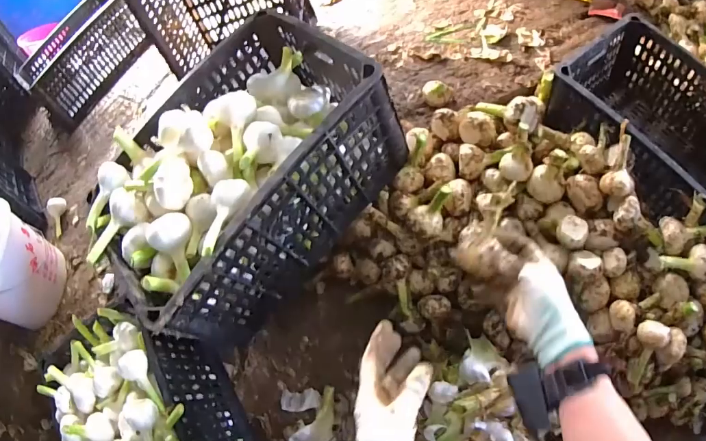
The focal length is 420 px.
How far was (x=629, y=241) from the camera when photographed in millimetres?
542

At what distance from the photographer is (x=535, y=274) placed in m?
0.431

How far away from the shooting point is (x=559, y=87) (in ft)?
2.064

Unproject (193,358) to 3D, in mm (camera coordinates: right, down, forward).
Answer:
(-285, 232, 669)

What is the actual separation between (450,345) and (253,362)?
0.371 meters

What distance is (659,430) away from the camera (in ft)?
1.673

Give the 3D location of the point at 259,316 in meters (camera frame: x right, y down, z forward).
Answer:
(-0.156, 0.154, 0.671)

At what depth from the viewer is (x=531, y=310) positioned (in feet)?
1.357

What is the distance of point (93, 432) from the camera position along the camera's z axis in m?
0.485

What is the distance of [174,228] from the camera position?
19.93 inches

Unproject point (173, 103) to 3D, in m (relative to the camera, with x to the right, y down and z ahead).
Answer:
(-0.295, -0.186, 0.619)

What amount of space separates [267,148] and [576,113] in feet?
1.758

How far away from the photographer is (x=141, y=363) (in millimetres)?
547

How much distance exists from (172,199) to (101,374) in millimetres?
306

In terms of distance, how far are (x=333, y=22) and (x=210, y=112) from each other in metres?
0.510

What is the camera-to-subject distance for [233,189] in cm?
50.9

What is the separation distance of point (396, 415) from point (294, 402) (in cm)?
42.6
